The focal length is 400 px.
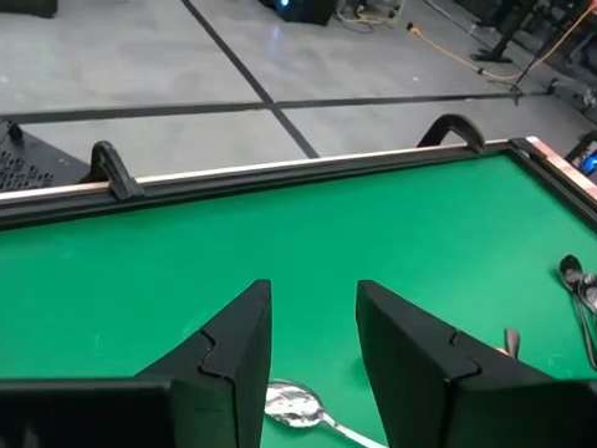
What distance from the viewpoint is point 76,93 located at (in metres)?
1.731

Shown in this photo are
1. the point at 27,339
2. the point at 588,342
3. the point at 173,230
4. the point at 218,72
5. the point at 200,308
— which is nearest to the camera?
the point at 27,339

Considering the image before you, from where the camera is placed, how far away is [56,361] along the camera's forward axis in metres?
0.268

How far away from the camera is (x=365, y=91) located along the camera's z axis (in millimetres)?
2730

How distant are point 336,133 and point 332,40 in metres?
1.332

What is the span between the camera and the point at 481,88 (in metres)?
3.530

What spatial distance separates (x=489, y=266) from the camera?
51.8 cm

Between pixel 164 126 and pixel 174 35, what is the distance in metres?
0.927

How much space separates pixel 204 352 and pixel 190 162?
1.693 metres

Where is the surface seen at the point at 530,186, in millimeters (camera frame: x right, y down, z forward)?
(402, -66, 718)

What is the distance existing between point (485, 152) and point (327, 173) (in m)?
0.362

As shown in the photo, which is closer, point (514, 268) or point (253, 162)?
point (514, 268)

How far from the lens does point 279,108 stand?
2.207 metres

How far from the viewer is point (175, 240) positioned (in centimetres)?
37.6

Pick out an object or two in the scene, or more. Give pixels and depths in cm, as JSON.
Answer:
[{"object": "spoon bowl", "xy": [295, 405], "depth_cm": 30.3}]

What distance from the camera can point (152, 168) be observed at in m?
1.579

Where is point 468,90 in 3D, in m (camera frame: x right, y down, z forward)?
(1.393, -1.102, 3.390)

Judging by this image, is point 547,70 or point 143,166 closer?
point 143,166
